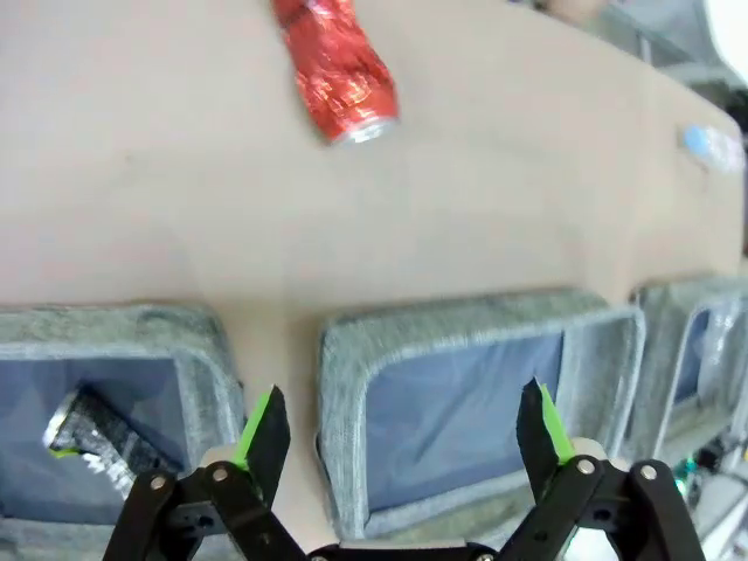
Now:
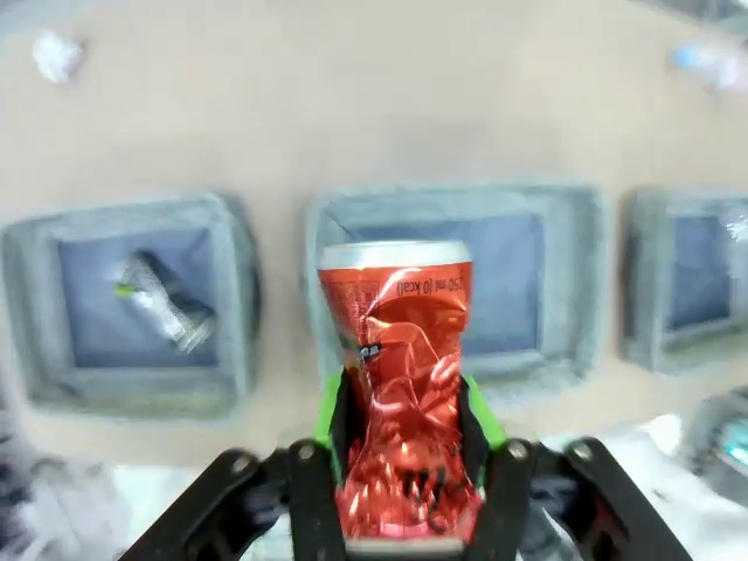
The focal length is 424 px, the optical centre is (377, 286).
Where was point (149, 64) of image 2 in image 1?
[73, 90]
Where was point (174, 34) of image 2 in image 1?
[117, 44]
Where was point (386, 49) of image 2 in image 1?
[423, 112]
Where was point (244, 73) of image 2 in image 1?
[223, 122]
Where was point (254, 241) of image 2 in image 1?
[234, 375]
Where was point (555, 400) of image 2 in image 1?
hidden
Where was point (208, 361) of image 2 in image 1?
hidden
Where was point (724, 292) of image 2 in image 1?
[693, 370]
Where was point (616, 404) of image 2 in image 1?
hidden
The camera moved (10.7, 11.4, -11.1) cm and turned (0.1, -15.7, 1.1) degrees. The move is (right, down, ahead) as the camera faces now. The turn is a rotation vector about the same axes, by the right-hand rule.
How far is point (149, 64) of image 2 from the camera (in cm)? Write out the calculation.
In image 1: (73, 90)
Lens distortion: too large to triangulate
Estimated depth ≈ 37.9 cm
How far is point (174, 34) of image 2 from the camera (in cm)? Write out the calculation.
In image 1: (117, 44)
Lens distortion: too large to triangulate
Estimated depth ≈ 37.6 cm
